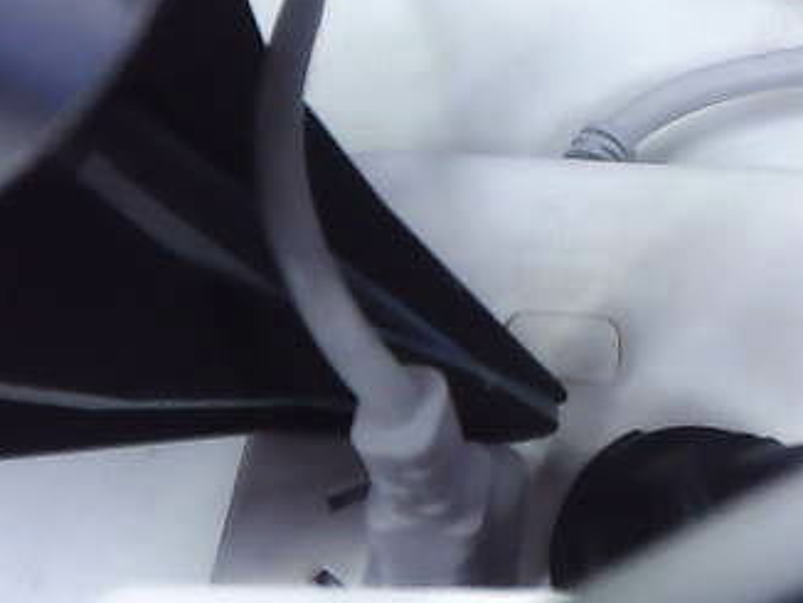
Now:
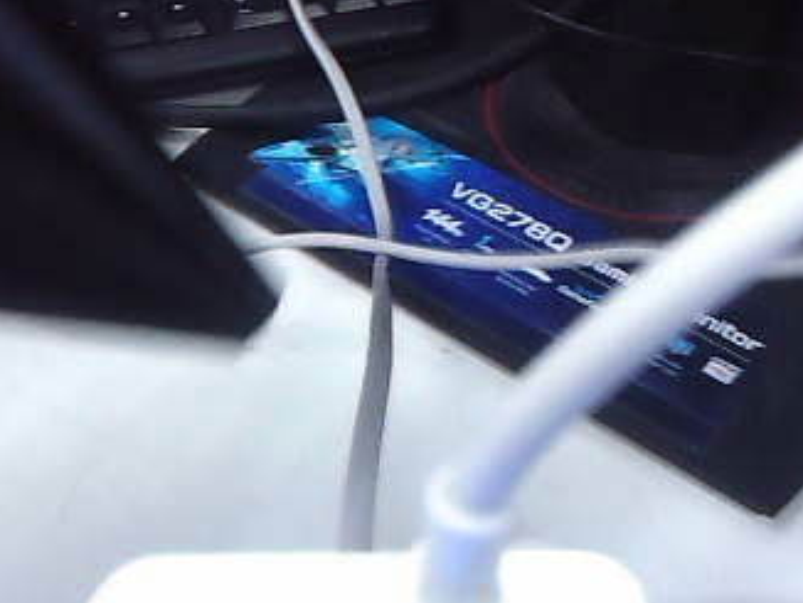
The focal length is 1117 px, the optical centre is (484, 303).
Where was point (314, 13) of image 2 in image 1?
out of view
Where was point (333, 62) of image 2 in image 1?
out of view
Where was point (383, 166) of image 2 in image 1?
out of view
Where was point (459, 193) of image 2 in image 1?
out of view
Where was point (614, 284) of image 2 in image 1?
out of view
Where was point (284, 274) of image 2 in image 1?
out of view
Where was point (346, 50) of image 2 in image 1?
out of view
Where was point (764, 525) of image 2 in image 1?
out of view
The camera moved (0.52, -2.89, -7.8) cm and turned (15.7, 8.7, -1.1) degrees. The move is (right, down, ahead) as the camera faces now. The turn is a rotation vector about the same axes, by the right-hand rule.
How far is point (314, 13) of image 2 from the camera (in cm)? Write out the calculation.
Match in image 1: out of view, so can't triangulate
Estimated depth ~ 43.0 cm
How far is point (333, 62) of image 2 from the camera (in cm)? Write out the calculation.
Match in image 1: out of view, so can't triangulate
Estimated depth ~ 40.8 cm
